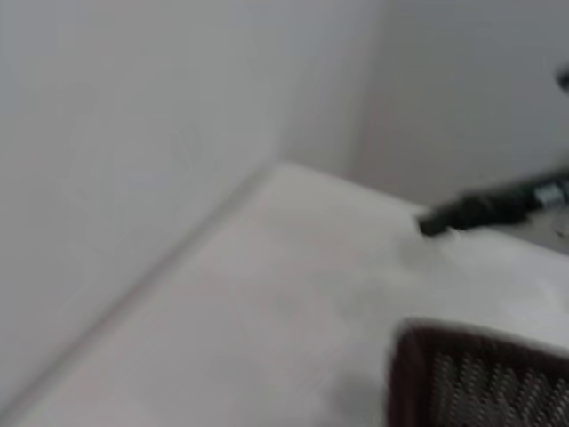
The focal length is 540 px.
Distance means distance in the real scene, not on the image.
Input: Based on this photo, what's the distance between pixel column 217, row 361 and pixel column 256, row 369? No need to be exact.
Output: It comes to 39 millimeters.
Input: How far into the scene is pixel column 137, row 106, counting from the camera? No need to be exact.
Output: It's 490 millimeters away.
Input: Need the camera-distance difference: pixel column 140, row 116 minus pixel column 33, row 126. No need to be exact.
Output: About 104 millimeters further away.
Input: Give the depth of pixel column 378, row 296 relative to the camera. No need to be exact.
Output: Roughly 631 millimeters.
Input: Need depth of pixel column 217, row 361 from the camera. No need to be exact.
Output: Depth: 530 millimeters.
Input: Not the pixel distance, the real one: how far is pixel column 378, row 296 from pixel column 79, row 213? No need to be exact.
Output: roughly 343 millimeters
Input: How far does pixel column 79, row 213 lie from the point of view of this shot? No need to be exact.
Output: Looks like 473 millimeters.
